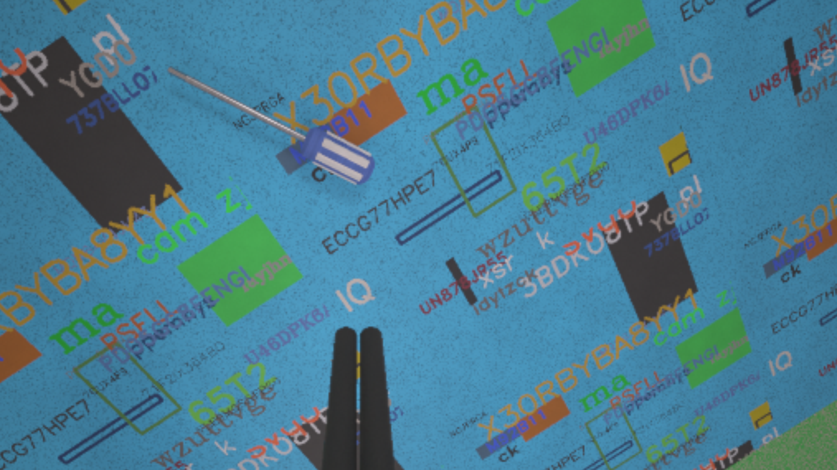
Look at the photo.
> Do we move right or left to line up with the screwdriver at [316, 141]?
Left.
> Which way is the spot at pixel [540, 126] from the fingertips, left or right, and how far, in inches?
Right: 4.9 inches.
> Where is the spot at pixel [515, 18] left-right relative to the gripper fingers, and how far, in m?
Right: 0.100 meters.
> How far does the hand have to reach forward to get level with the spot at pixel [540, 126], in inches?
7.5 inches.
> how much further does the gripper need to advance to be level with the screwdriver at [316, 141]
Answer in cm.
14.8 centimeters.
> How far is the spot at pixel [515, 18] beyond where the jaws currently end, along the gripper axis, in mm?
194 millimeters.
